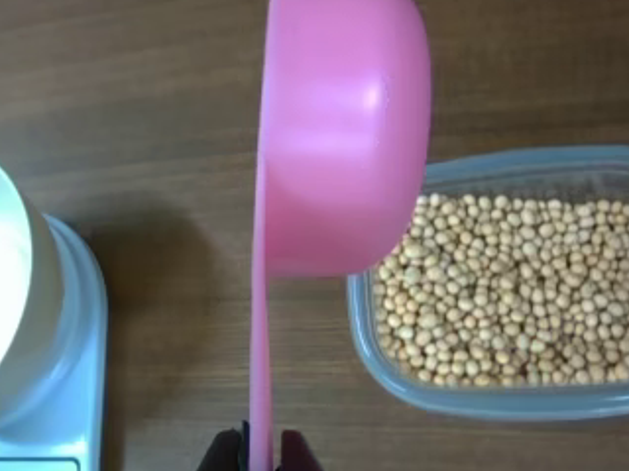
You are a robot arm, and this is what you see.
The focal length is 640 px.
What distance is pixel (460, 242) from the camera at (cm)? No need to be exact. ~32 cm.
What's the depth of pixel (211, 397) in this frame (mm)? ~376 mm.
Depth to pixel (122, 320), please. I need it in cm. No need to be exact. ~40 cm.
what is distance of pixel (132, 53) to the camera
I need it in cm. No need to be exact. ~46 cm.
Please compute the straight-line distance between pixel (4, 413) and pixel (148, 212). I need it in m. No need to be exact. ~0.15 m.
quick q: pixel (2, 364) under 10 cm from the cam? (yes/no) No.
